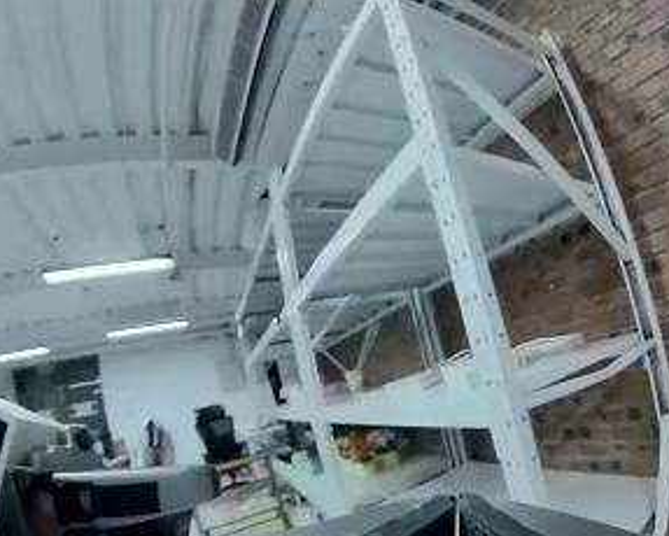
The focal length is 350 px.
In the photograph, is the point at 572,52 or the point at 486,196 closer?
the point at 486,196

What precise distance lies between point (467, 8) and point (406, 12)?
28.8cm

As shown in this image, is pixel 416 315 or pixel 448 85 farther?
pixel 416 315

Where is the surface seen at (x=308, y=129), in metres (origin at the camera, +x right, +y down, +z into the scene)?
(-0.088, -0.413, 1.075)

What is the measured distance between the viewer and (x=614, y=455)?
0.75 meters

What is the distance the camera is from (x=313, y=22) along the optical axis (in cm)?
145.7

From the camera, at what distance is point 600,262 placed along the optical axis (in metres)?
0.84

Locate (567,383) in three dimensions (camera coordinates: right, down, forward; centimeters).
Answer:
(35.7, 17.7, 44.5)

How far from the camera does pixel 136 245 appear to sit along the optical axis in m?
3.79

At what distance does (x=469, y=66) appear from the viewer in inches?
35.28

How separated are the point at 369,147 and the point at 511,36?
0.58 m

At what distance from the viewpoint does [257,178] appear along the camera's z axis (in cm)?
315.7

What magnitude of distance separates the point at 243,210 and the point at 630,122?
132.07 inches

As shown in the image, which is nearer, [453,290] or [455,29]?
[455,29]

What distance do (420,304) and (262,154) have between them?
1.45 metres

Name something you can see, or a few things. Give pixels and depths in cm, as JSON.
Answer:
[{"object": "rack", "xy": [460, 294], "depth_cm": 47.5}]

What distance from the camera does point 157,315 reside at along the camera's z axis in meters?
5.59

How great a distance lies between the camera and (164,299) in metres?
5.58
